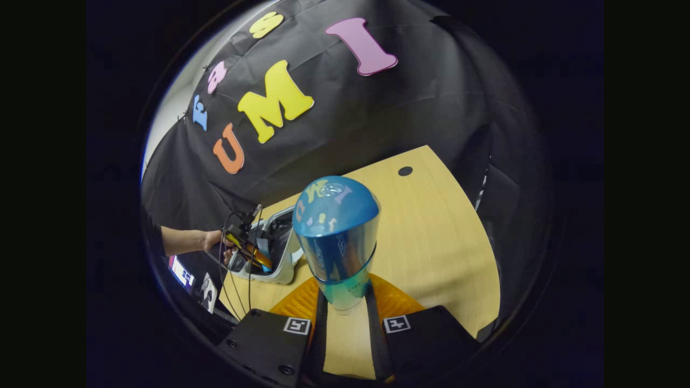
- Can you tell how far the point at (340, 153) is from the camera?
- Somewhere near 27.1 inches.
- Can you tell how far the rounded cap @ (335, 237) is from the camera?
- Somewhere near 2.5 inches.
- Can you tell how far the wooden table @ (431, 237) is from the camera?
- Somewhere near 12.4 inches.
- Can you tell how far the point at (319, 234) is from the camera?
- Somewhere near 2.4 inches.
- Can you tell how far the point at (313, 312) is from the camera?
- Somewhere near 3.3 inches.
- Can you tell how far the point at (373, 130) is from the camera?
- Somewhere near 23.2 inches.
